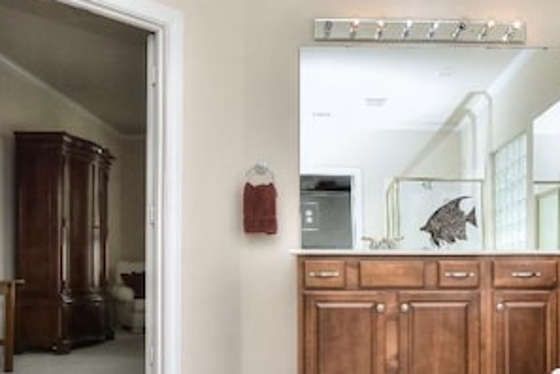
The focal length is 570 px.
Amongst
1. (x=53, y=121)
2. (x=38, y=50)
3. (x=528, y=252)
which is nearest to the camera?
(x=528, y=252)

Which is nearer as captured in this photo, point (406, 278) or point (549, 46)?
point (406, 278)

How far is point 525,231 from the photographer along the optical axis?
3217 mm

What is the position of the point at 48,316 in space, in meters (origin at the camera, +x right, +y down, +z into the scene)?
(-2.20, 1.27, 5.59)

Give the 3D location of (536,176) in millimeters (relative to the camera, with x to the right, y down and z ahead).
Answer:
(1529, -61, 3259)

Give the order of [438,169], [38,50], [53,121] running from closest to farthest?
[438,169] → [38,50] → [53,121]

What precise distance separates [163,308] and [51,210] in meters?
3.19

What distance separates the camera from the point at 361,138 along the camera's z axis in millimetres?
3432

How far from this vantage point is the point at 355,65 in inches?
138

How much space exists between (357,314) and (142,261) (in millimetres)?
6129

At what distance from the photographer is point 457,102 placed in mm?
3423

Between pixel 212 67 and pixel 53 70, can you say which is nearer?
pixel 212 67

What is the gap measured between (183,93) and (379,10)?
1.27 metres

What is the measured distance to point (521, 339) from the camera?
2741 mm

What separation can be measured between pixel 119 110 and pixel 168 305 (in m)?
4.92

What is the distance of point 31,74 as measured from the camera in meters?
6.25

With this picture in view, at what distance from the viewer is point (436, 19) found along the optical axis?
11.3 feet

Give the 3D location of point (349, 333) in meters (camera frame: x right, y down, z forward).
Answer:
(0.36, 0.76, 2.83)

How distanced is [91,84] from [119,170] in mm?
2487

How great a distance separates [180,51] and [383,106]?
3.91 feet

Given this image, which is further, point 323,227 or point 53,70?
point 53,70

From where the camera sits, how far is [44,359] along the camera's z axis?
5189mm

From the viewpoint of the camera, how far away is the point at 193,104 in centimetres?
331
